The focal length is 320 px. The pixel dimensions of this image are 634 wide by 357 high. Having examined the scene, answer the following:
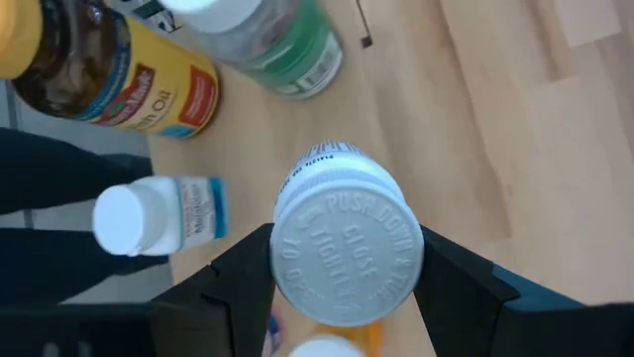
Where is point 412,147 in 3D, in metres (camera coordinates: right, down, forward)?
(0.105, -0.037, 0.346)

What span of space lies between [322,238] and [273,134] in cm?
16.4

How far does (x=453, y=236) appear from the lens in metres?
0.33

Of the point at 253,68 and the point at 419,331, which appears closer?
the point at 253,68

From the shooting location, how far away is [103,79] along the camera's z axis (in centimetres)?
16.6

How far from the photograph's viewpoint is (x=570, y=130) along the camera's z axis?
300 mm

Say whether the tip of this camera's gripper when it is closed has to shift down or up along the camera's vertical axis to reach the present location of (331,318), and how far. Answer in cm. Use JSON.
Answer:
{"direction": "down", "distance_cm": 1.9}

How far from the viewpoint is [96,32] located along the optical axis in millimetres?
159

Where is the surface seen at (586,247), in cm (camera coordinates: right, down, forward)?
(25.3, 6.1, 29.5)

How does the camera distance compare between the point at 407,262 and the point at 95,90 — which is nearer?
the point at 407,262

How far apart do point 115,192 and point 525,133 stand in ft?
1.15

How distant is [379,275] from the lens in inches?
3.39

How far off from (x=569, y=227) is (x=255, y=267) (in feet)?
1.11

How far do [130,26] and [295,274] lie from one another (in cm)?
17.0

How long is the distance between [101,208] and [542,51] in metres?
0.39

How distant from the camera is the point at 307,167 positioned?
103 millimetres

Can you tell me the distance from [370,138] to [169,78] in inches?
5.23

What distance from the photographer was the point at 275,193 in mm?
237

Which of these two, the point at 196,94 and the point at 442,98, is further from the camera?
the point at 442,98

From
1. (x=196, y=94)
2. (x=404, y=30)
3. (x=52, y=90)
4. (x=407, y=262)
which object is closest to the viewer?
(x=407, y=262)

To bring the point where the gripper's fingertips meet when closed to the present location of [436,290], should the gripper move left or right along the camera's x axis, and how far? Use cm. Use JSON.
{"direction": "right", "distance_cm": 2.1}

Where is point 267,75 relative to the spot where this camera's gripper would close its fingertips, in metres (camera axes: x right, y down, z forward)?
(-0.037, -0.077, 0.069)

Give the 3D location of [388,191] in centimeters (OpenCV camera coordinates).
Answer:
(1.9, 0.3, 8.4)

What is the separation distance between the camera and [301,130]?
0.756 ft

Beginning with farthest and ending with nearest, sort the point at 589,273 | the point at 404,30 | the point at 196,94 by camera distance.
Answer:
the point at 404,30
the point at 589,273
the point at 196,94

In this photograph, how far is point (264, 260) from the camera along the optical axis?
83mm

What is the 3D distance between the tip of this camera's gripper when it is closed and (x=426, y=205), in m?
0.26
